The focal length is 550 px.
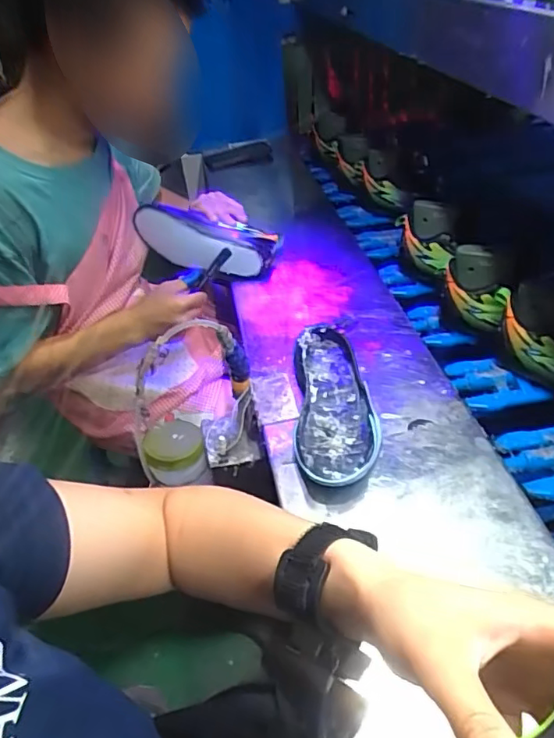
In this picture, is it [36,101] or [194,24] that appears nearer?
[36,101]

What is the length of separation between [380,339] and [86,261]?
426 mm

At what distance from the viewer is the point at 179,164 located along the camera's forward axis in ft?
4.841

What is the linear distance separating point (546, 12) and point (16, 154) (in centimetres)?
58.6

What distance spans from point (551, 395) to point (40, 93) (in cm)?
77.8

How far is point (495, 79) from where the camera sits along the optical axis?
0.551 m

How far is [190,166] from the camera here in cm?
146.0

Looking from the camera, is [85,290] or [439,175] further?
[439,175]

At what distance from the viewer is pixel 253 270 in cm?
89.2

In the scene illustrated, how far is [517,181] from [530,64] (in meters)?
0.761

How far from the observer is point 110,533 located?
369 mm

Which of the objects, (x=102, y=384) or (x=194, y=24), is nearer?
(x=102, y=384)

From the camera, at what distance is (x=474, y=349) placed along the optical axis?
2.679ft

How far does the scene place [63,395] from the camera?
889 mm

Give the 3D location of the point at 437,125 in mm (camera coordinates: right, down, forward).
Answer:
(472, -718, 1617)

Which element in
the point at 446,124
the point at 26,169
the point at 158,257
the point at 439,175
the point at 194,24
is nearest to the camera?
the point at 26,169

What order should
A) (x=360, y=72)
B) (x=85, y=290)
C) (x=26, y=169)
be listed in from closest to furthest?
(x=26, y=169), (x=85, y=290), (x=360, y=72)

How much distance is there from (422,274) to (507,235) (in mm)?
326

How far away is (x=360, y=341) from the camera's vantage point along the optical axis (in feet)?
2.519

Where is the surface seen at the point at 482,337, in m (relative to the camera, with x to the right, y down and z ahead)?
(0.301, -0.046, 0.803)

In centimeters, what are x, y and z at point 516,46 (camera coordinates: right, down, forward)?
(21.7, -29.2, 49.7)

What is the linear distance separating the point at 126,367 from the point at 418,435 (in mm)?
478

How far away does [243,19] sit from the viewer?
1.367 meters
